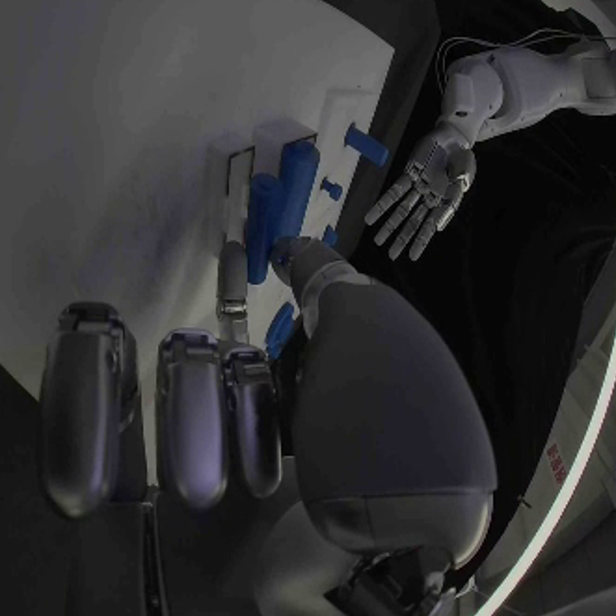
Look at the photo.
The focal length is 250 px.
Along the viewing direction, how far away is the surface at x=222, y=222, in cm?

12.4cm

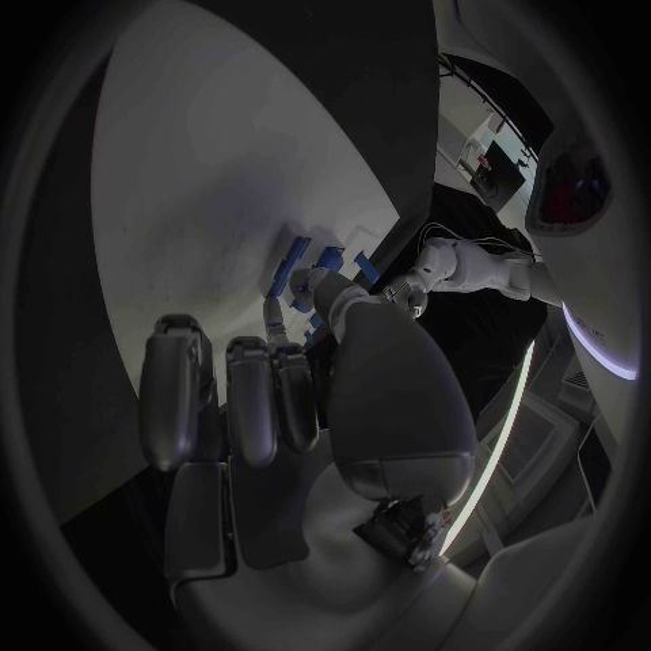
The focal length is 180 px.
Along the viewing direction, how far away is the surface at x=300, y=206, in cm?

11.9cm

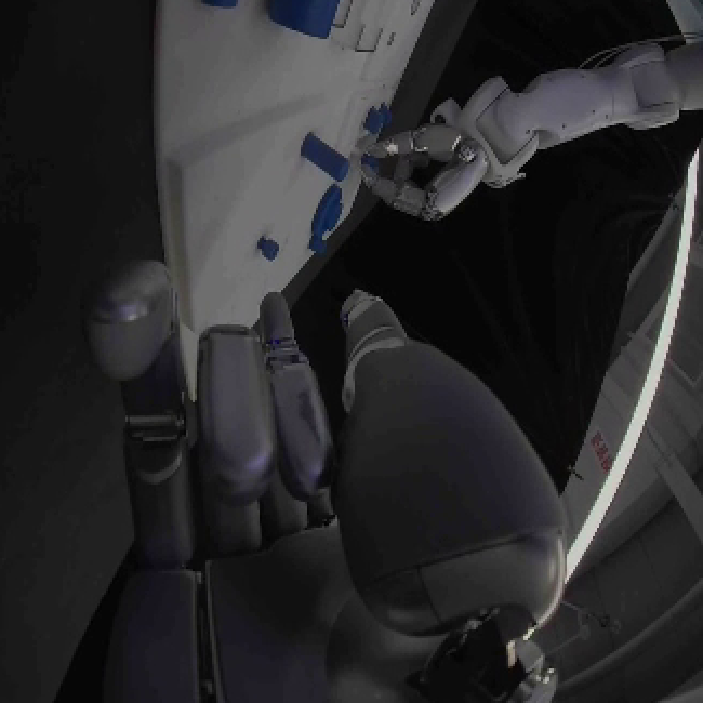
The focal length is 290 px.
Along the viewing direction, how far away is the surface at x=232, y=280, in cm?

20.0cm

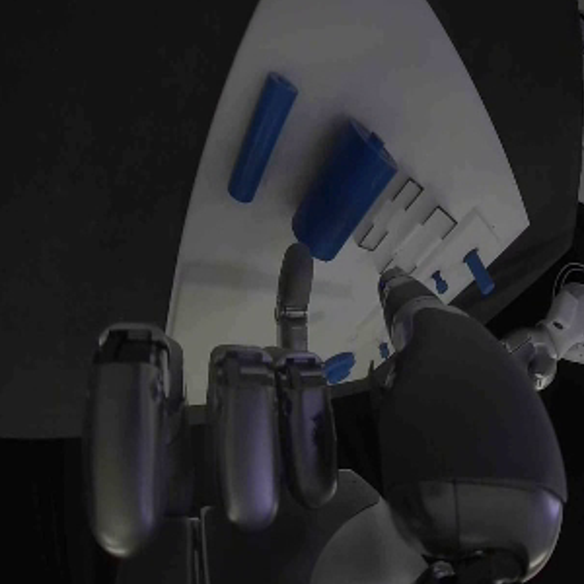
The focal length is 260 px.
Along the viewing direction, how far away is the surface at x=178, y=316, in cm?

17.1cm

